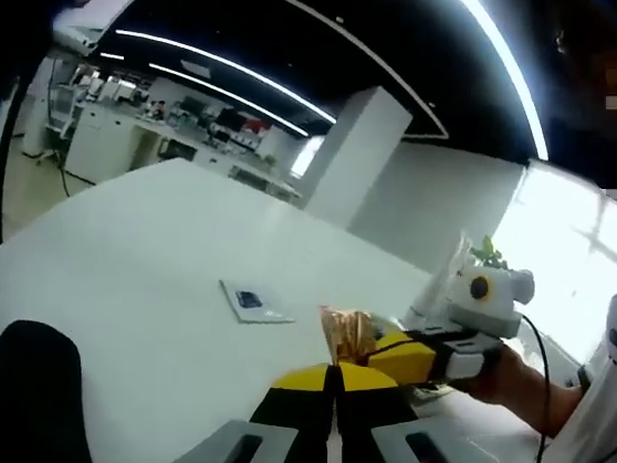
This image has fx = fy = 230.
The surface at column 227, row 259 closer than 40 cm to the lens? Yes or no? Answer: yes
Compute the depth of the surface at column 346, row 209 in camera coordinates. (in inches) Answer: 121 in
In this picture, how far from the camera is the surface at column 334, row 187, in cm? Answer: 291 cm
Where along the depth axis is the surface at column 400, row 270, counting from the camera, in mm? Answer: 919 mm
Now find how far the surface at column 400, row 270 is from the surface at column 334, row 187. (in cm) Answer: 212 cm
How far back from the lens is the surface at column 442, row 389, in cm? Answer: 19 cm
